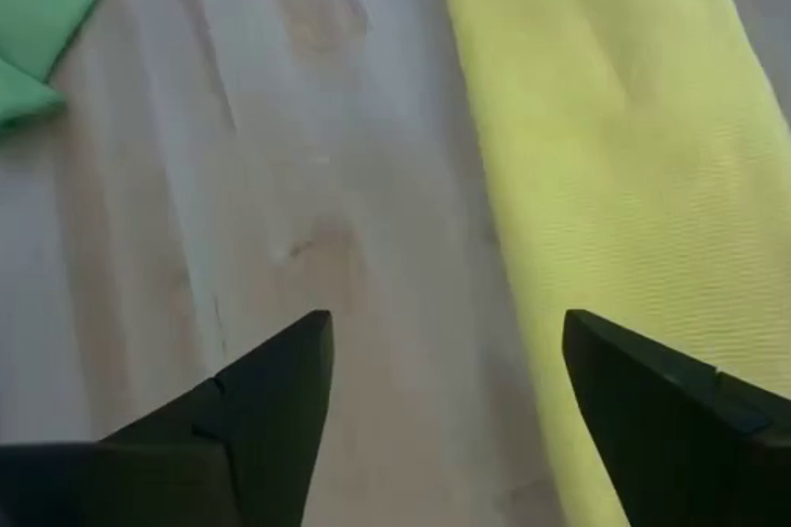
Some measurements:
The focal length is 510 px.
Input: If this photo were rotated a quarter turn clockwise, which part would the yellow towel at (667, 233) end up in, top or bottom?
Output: bottom
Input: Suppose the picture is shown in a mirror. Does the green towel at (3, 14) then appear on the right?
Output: yes
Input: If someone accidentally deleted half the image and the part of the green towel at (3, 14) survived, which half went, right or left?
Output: right
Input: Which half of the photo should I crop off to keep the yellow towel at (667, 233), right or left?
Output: left
